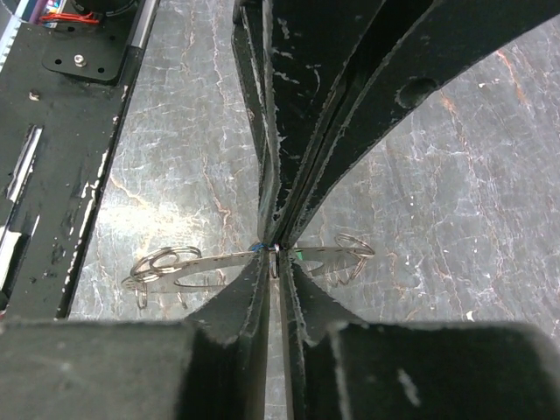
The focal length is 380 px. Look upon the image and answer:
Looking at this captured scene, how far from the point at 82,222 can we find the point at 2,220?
0.206ft

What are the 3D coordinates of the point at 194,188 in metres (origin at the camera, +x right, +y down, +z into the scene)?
(-0.079, -0.020, 0.349)

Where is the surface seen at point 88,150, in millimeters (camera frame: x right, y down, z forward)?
(-175, -54, 343)

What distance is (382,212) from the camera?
371 mm

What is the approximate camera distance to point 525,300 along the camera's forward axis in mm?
366

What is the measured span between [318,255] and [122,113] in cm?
23.0

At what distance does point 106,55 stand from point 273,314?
29.4 cm

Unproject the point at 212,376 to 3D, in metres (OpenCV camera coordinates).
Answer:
(-0.008, 0.019, 0.043)

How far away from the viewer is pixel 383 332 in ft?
0.11

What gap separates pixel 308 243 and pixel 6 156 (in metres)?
0.28

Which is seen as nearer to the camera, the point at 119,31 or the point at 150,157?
the point at 150,157

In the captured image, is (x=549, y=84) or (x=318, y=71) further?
(x=549, y=84)

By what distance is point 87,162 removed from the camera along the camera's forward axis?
0.34m

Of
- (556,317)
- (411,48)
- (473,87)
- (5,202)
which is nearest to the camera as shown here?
(411,48)

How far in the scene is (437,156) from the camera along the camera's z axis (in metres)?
0.40

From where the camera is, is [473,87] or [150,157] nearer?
[150,157]

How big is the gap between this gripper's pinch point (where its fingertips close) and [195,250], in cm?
19.6

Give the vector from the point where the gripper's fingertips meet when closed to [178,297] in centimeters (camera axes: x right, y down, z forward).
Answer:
(-8.4, 5.6, 16.9)

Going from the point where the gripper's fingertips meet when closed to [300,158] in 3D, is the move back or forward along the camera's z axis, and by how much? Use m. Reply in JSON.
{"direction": "back", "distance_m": 0.048}

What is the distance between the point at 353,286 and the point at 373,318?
3.2 centimetres

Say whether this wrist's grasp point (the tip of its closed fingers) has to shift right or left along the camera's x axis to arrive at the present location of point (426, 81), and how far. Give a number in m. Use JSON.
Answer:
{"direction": "right", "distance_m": 0.034}

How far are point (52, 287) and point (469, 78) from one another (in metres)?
0.48

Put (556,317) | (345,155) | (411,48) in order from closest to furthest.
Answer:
1. (411,48)
2. (345,155)
3. (556,317)

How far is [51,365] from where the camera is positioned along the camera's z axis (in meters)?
0.03

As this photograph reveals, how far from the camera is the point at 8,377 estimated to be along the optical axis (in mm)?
31

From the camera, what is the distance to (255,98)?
132 mm

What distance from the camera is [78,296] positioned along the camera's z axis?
307 mm
